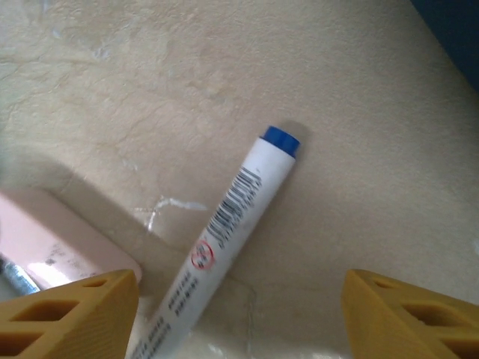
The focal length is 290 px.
From the jaws, how far left or right is the white marker? Reply in plain English. Estimate: 0.2 inches to the left.
What advance is still needed to bring the fingertips level with the white marker? Reply in plain English. Roughly 0.3 inches.
How much higher or lower than the tool line is the white marker, as seen by the wrist camera? Reply in plain English. That's 0.6 inches up, gripper frame.
